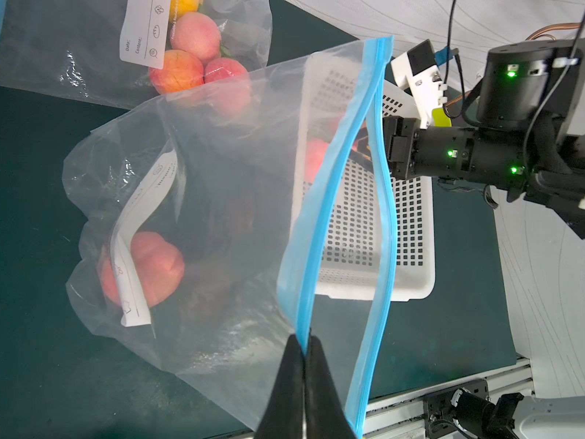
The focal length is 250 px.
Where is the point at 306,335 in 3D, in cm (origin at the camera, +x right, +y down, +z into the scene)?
(0.5, 3.8, 8.7)

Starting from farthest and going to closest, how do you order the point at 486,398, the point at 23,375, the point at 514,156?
the point at 486,398, the point at 23,375, the point at 514,156

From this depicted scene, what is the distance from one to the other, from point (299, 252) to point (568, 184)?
0.241 metres

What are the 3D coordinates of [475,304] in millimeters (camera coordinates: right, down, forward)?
(452, 196, 585)

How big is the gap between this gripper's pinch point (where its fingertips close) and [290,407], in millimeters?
33

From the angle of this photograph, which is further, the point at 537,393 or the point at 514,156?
the point at 537,393

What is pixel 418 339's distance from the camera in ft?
1.636

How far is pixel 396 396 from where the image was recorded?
463mm

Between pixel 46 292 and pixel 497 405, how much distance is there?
2.284ft

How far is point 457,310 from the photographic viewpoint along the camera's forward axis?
55.7 cm

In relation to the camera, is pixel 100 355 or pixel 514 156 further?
pixel 100 355

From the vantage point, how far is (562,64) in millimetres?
172

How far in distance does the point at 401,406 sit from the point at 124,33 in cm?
70.0

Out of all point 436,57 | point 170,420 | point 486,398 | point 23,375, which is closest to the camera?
point 436,57

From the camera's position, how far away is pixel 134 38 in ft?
1.005

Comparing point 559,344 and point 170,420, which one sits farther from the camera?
point 559,344

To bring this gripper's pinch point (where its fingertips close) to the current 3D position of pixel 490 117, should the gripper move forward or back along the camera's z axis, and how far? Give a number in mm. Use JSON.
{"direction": "forward", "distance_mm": 115}

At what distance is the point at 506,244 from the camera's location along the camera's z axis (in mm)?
697

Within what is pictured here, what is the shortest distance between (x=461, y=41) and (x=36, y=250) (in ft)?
2.942

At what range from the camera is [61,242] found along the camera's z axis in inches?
12.11

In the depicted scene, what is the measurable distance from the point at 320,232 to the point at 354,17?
637mm

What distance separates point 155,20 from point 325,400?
1.331 feet

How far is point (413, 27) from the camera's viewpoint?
1.824ft

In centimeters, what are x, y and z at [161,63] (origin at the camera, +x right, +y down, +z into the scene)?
(-16.4, -18.3, 31.4)

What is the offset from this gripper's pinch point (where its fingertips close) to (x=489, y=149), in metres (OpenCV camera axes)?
(0.181, -0.110, 0.124)

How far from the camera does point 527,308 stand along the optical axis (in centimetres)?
64.1

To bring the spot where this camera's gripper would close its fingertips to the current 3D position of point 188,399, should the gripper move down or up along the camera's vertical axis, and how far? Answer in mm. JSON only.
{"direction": "down", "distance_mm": 172}
